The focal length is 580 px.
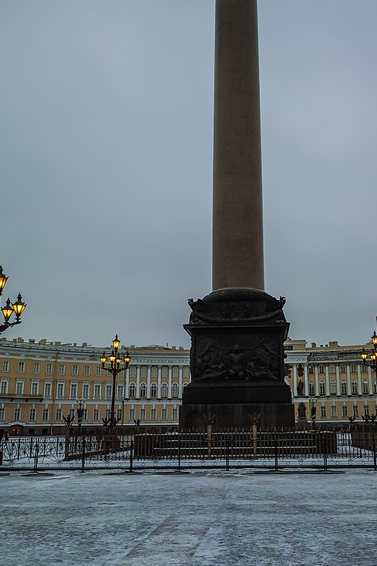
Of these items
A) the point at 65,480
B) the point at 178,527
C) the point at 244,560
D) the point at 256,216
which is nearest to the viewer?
the point at 244,560

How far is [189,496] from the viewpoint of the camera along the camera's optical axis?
11.8m

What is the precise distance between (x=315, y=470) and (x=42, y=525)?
37.2 ft

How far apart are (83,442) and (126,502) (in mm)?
10791

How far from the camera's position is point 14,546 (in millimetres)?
7181

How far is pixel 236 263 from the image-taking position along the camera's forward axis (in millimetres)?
25676

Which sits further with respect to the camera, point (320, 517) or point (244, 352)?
point (244, 352)

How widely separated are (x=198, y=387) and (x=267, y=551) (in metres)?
17.4

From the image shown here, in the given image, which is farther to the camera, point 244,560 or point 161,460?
point 161,460

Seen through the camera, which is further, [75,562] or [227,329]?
[227,329]

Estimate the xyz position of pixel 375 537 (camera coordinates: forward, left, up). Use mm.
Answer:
(7112, -2367, -3222)

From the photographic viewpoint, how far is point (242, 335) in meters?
24.3

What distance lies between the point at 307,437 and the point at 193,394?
4920mm

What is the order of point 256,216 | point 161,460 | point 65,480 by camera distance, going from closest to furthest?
point 65,480 → point 161,460 → point 256,216

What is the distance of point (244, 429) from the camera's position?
2272cm

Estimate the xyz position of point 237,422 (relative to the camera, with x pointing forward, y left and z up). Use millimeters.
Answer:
(23075, -1993, -5607)

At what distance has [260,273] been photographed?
84.7 feet

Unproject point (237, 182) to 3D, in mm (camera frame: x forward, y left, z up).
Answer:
(26375, -2230, 4538)

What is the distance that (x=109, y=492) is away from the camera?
512 inches

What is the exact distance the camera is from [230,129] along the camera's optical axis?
2714cm

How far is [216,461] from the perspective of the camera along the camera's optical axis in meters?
20.8

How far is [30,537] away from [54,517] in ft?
5.96

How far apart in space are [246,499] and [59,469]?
11.0 meters
